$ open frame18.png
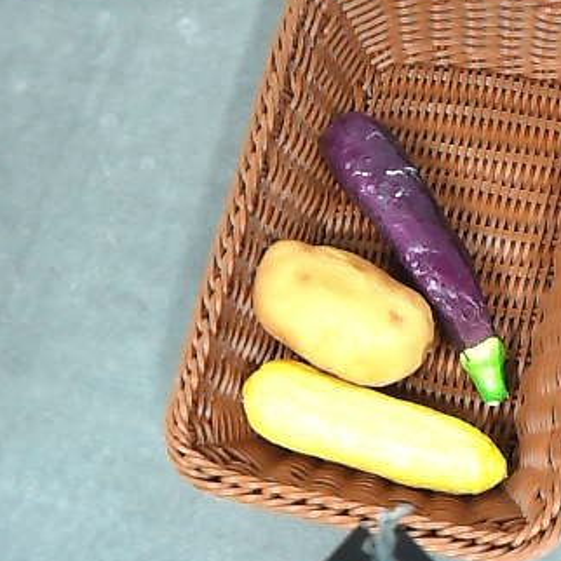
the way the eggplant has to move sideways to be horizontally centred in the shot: left.
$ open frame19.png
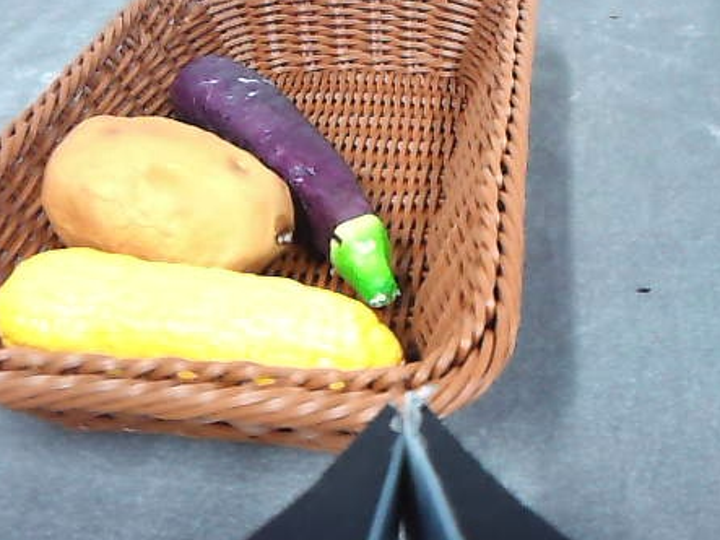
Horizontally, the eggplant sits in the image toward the left.
